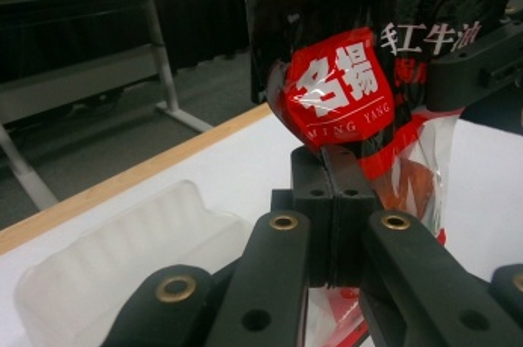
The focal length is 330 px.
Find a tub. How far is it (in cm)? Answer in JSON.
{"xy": [129, 249], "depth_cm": 23.4}
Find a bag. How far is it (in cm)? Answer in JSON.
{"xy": [340, 91], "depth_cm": 9.9}
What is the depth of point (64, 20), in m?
1.490
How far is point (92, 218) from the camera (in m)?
0.346
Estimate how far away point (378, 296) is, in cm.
7.4
